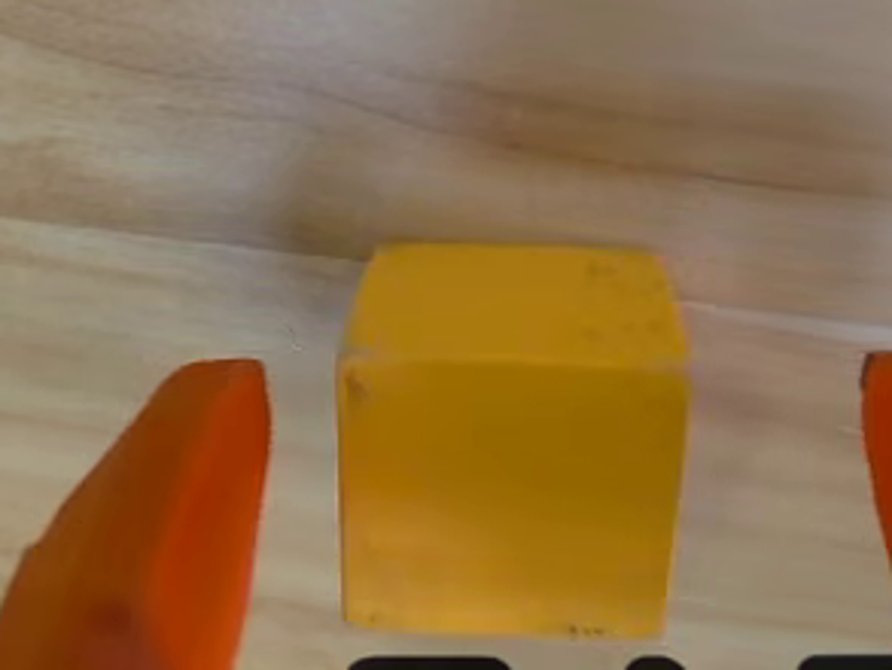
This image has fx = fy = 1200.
Quick one: is the yellow cube under 6 centimeters wide?

Yep

